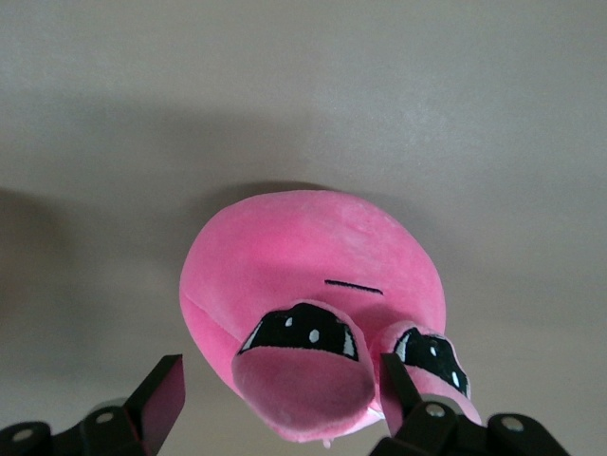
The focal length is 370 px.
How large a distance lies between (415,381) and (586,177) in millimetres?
265

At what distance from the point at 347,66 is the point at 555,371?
34.8 cm

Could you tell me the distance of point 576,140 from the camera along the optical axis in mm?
295

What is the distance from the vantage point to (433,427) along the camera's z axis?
0.324 ft

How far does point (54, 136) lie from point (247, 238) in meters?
0.207

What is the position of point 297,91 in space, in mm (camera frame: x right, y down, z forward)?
(-7, -107, 285)

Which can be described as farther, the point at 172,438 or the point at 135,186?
the point at 172,438

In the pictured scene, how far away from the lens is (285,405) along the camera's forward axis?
0.136 m

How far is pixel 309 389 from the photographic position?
0.137 metres

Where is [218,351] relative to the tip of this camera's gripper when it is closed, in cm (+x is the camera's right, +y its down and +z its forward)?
(-3.9, 1.0, 4.7)

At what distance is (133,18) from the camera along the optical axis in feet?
0.888

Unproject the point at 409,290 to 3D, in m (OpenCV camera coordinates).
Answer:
(0.058, 0.034, 0.205)

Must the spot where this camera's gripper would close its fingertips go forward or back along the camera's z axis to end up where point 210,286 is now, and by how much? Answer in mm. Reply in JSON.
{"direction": "forward", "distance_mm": 41}

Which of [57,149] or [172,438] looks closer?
[57,149]

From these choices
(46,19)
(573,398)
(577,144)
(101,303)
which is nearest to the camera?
(46,19)

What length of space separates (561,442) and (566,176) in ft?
0.925

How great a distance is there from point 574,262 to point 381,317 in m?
0.243

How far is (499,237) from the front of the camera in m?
0.318

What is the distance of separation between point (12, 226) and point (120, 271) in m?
0.098

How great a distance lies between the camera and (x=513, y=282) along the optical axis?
1.083ft

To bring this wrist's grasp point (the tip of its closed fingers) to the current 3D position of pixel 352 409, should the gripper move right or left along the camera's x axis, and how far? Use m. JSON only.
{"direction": "right", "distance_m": 0.028}

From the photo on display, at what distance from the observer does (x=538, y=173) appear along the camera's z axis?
303mm

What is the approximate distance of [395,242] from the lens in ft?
0.741

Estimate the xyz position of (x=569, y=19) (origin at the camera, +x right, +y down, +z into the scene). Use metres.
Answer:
(0.196, -0.156, 0.271)

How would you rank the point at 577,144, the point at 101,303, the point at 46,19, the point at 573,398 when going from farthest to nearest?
the point at 573,398
the point at 101,303
the point at 577,144
the point at 46,19

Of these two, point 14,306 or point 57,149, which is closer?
point 57,149

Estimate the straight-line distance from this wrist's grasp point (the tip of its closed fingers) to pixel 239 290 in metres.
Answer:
0.048
